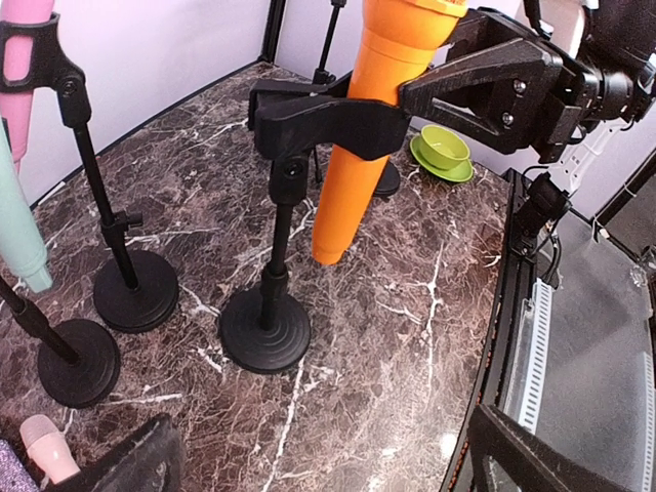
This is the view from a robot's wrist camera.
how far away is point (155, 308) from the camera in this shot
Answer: 38.5 centimeters
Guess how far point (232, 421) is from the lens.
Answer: 34.4 centimeters
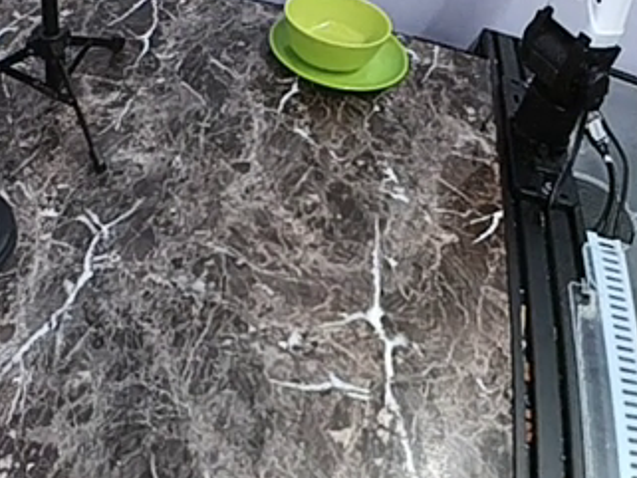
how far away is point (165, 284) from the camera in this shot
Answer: 48.9 centimeters
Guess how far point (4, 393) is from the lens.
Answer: 40.6 centimeters
